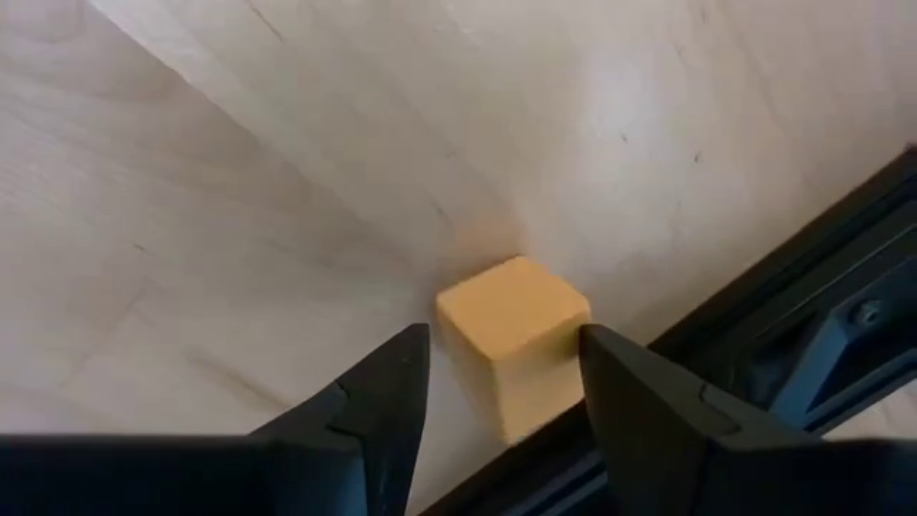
<question>which one closer to gripper, the tan cube at (512, 323) or the black frame rail at (803, 330)?</question>
<answer>the tan cube</answer>
